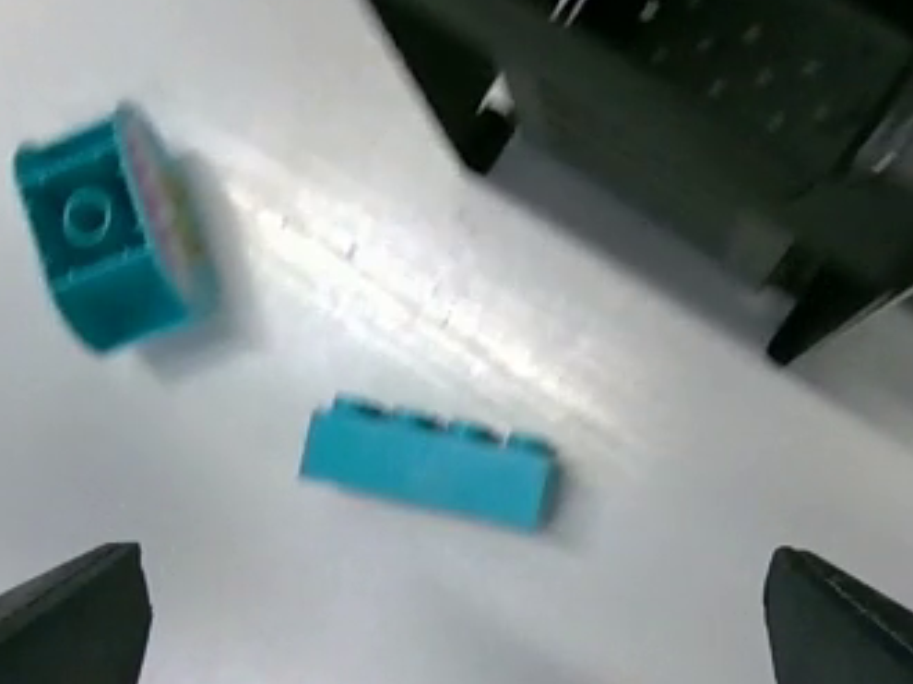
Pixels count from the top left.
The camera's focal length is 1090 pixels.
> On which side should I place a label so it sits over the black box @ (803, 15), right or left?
right
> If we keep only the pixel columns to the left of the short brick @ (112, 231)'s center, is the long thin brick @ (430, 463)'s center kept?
no
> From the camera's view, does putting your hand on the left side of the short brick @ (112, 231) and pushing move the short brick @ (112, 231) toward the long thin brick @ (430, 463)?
yes
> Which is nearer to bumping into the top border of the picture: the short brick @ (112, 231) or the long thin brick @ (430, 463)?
the short brick
